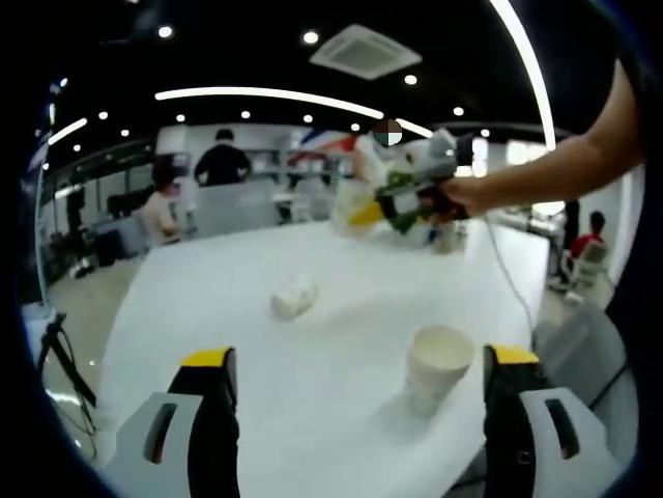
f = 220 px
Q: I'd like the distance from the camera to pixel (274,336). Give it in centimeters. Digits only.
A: 35.0
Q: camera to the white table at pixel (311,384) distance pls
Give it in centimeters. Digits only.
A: 26.3
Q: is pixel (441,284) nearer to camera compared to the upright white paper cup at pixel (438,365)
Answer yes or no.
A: no
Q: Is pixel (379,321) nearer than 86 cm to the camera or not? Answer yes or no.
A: yes
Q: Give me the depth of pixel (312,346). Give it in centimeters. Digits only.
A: 33.9
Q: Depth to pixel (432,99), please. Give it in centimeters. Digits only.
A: 345.4
